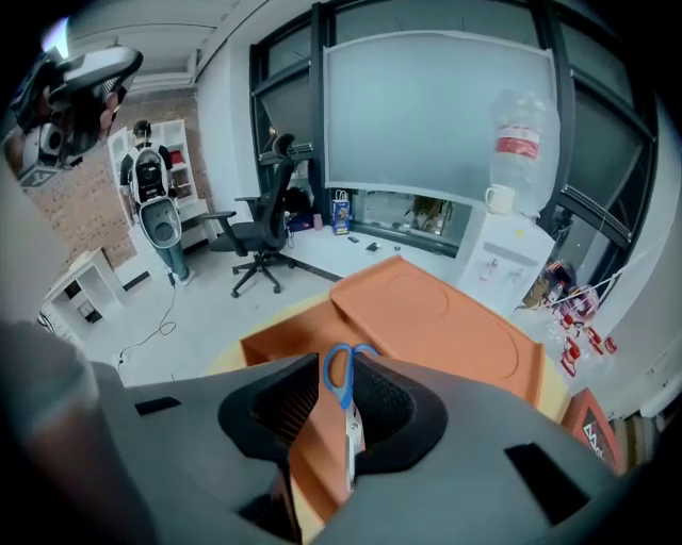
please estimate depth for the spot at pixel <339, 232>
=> approximately 1.3 metres
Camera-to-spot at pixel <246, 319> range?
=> approximately 1.1 metres
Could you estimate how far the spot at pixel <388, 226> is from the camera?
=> approximately 1.4 metres
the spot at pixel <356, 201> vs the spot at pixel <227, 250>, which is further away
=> the spot at pixel <356, 201>
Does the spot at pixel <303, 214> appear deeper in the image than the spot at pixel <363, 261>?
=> yes
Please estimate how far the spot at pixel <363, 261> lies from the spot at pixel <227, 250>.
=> approximately 1.0 metres
